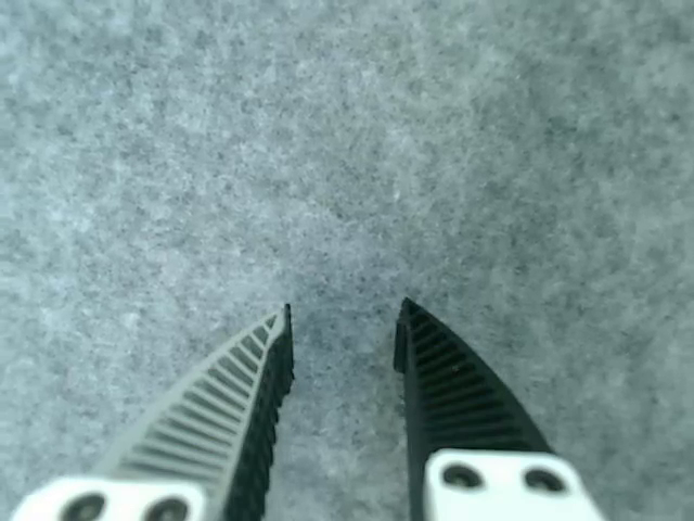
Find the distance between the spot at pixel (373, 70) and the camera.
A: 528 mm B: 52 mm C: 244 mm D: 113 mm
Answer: D
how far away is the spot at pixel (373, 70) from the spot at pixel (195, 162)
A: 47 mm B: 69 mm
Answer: A
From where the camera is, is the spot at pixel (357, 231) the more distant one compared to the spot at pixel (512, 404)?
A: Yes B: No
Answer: A
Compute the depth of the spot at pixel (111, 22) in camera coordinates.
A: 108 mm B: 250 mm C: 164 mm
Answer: A
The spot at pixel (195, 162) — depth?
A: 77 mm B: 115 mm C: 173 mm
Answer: B
